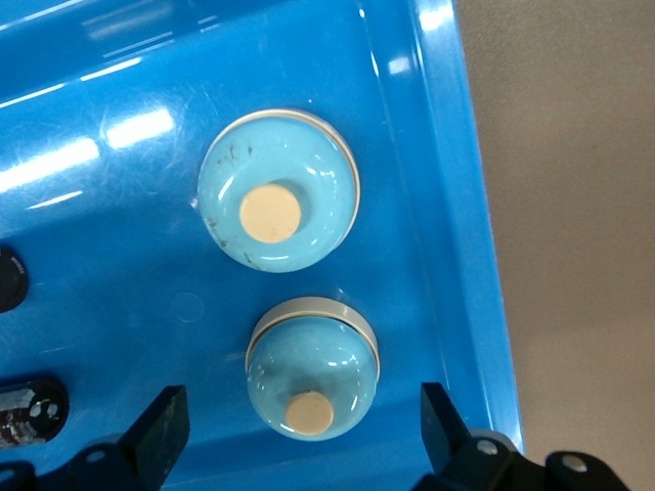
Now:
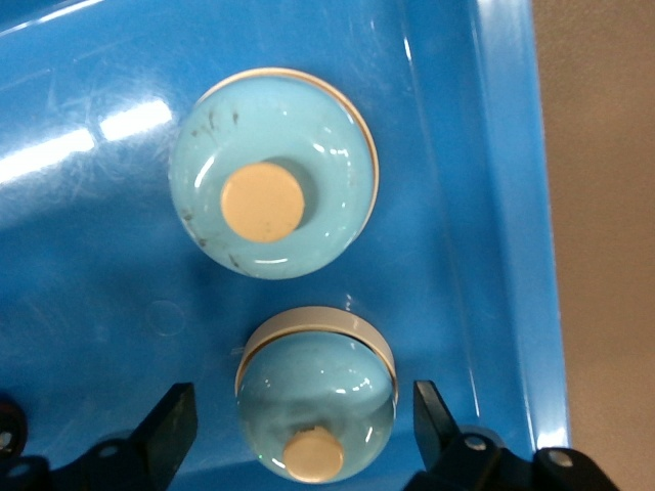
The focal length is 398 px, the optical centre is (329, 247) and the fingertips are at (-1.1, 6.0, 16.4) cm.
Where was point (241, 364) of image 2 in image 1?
[250, 344]
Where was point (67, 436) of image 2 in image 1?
[102, 409]
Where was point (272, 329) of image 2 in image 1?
[277, 315]
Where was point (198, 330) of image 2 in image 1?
[215, 317]
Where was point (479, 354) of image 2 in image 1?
[444, 333]
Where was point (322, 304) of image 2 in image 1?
[318, 295]
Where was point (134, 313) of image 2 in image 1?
[161, 303]
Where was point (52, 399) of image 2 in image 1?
[91, 377]
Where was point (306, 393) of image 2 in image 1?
[304, 366]
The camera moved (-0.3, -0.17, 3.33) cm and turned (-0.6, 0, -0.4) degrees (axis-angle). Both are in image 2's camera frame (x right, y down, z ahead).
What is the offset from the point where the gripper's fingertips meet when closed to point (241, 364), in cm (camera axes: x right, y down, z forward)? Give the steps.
Match in image 1: (250, 344)
Lens distortion: small
With the camera's turn undone = (250, 344) rotated by (0.6, 0, 0.4) degrees = (250, 339)
Disparity in y = 339 - 364 = -25 px
Pixels from centre = 339 - 247 = 92 px
Depth = (focal length * move down - pixels from centre * move ahead) / disparity = (398 * (-0.17) - 92 * 3.33) / (-25) = (-67.66 - 306.36) / (-25) = -374.02 / (-25) = 15.0 cm
Right of the camera = (x - centre x) * depth / focal length = (241 - 329) * 15.0 / 398 = -3.3 cm
Down from the camera = (y - centre y) * depth / focal length = (364 - 247) * 15.0 / 398 = 4.4 cm
From the fingertips = (right, down, depth) - fingertips = (-3.3, 4.4, 15.0) - (-1.1, 6.0, 16.4) = (-2.2, -1.6, -1.4) cm
Is that point where the fingertips would close? maybe
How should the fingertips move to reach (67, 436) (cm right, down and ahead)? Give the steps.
Match in image 1: (102, 409)
Lens distortion: small
With the camera's turn undone = (102, 409) rotated by (0.6, 0, 0.4) degrees = (102, 403)
Disparity in x = 102 - 67 = 35 px
Pixels from centre = 102 - 329 = -227 px
Depth = (focal length * move right - pixels from centre * move ahead) / disparity = (398 * (-0.3) - (-227) * 3.33) / 35 = (-119.4 - (-755.91)) / 35 = 636.51 / 35 = 18.2 cm
Right of the camera: about -12.2 cm
Down from the camera: about 8.8 cm
From the fingertips = (right, down, depth) - fingertips = (-12.2, 8.8, 18.2) - (-1.1, 6.0, 16.4) = (-11.1, 2.8, 1.8) cm
Is that point where the fingertips would close? no
